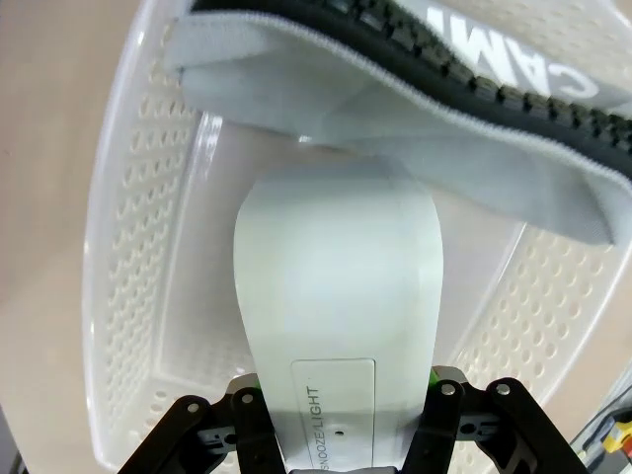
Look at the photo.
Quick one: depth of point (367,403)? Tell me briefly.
Roughly 0.088m.
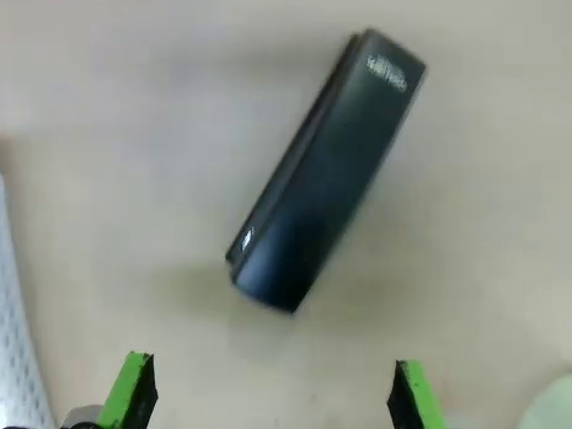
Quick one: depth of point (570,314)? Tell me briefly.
Roughly 0.226m.
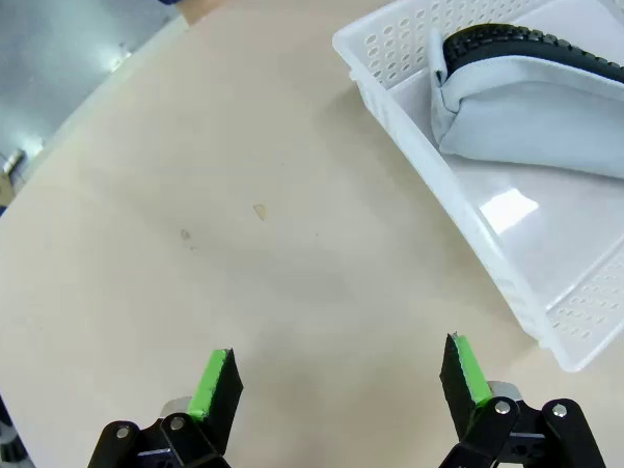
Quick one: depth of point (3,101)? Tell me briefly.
Roughly 1.009m.
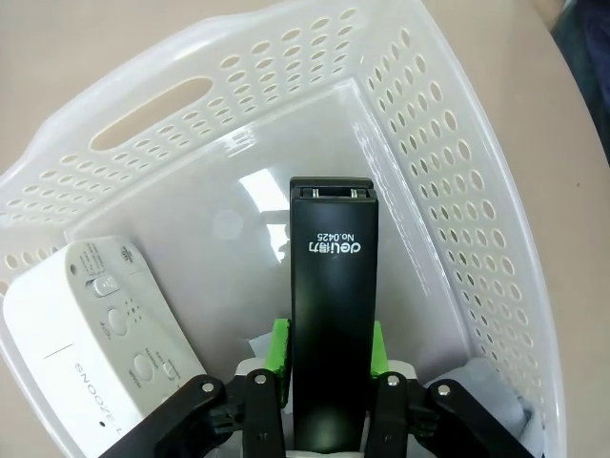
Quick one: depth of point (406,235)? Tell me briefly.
Roughly 0.181m.
